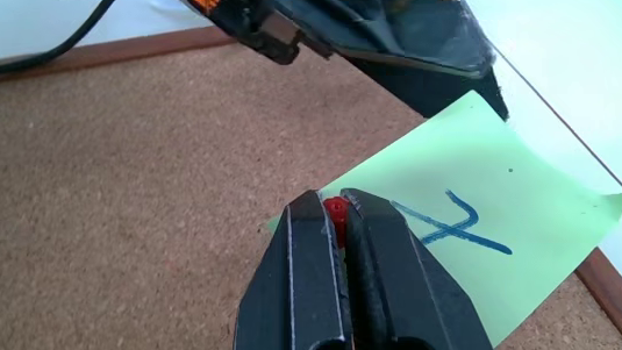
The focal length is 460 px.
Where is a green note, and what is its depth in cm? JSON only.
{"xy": [462, 170], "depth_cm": 11.4}
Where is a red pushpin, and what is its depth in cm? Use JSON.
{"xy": [335, 205], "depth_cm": 9.1}
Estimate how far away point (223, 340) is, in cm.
17.9
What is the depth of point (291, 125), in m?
0.250
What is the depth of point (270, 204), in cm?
21.8
